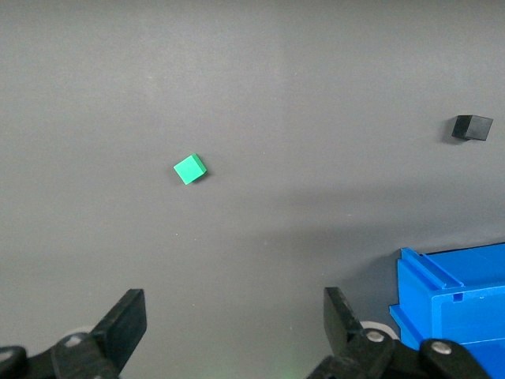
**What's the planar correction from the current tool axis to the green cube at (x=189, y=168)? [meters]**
Left: 0.095m / up: 0.072m.

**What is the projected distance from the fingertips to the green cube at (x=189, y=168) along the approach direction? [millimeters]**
333mm.

